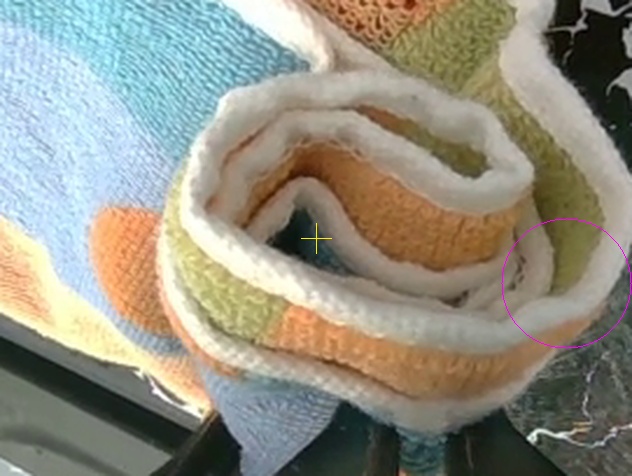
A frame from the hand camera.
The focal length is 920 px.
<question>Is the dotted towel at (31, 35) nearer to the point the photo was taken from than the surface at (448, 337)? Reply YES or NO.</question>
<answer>NO</answer>
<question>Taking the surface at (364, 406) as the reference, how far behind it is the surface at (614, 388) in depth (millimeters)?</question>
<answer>approx. 55 millimeters</answer>
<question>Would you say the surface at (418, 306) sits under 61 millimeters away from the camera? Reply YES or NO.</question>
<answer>NO</answer>
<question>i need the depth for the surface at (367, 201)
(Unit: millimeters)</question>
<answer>approx. 108 millimeters</answer>
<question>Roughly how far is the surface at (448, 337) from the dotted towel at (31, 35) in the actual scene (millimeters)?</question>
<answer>approx. 86 millimeters</answer>
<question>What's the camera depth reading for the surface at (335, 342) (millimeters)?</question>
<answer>approx. 100 millimeters</answer>
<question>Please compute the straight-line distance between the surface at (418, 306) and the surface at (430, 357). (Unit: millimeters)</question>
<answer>approx. 6 millimeters</answer>
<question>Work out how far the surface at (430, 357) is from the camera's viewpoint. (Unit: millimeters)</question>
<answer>approx. 97 millimeters</answer>
